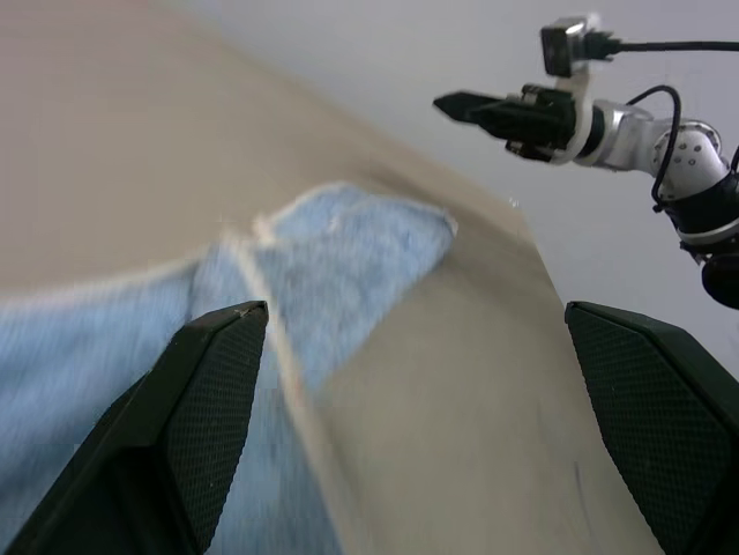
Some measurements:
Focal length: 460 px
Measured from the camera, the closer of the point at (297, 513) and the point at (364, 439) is the point at (297, 513).
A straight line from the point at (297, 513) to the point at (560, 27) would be 35.8 centimeters long.
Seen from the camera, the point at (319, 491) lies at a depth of 15.3 centimeters.
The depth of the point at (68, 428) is 12.1 centimeters.
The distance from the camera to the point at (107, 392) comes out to 13.3 centimeters.
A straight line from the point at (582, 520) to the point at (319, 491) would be 13.6 centimeters long.
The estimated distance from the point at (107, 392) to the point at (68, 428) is 1.4 centimeters.
